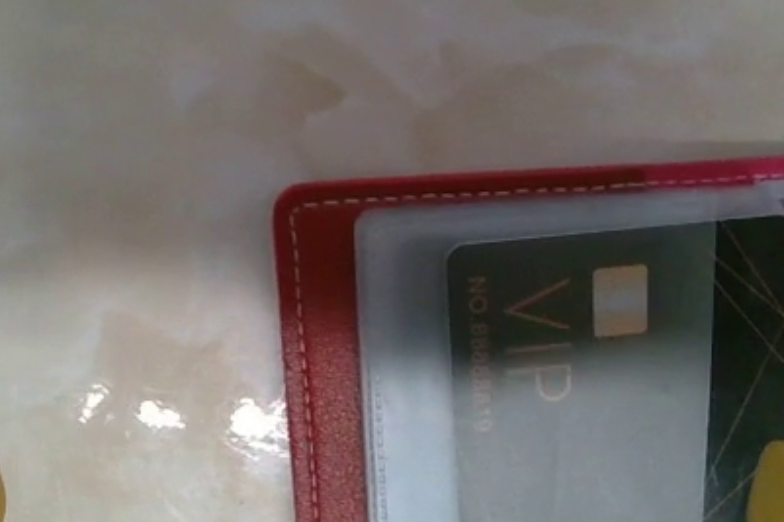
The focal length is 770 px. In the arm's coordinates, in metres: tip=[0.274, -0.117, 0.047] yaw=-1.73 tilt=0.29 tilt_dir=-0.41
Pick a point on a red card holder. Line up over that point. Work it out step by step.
Red card holder: pixel (315, 216)
Going straight down, the gripper lands at: (361, 364)
Error right in the picture ≈ -0.008 m
Error up in the picture ≈ 0.025 m
Picture right, in the arm's axes = (cos(yaw), sin(yaw)) = (cos(-1.73), sin(-1.73)) = (-0.159, -0.987)
Picture up, in the arm's axes = (-sin(yaw), cos(yaw)) = (0.987, -0.159)
Move = error right × picture right + error up × picture up = -0.008 × (-0.159, -0.987) + 0.025 × (0.987, -0.159) = (0.026, 0.004) m
New position = tip + move = (0.274, -0.117) + (0.026, 0.004) = (0.300, -0.113) m
Length of the move = √(0.026² + 0.004²) = 0.026 m
Already lined up (within 0.02 m)? 0.026 ≥ 0.02, so no
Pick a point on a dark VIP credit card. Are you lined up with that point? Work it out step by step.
Dark VIP credit card: pixel (620, 358)
Going straight down, the gripper lands at: (361, 364)
Error right in the picture ≈ 0.040 m
Error up in the picture ≈ 0.003 m
Picture right, in the arm's axes = (cos(yaw), sin(yaw)) = (cos(-1.73), sin(-1.73)) = (-0.159, -0.987)
Picture up, in the arm's axes = (-sin(yaw), cos(yaw)) = (0.987, -0.159)
Move = error right × picture right + error up × picture up = 0.040 × (-0.159, -0.987) + 0.003 × (0.987, -0.159) = (-0.003, -0.040) m
New position = tip + move = (0.274, -0.117) + (-0.003, -0.040) = (0.271, -0.157) m
Length of the move = √((-0.003)² + (-0.040)²) = 0.040 m
Lined up (within 0.02 m)? 0.040 ≥ 0.02, so no
